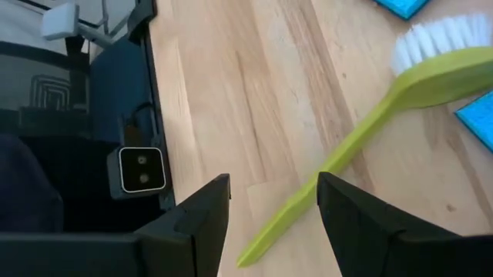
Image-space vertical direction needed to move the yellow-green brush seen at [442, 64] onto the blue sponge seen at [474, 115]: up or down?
down
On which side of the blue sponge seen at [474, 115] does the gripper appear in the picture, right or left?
left
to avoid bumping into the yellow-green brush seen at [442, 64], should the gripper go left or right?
left
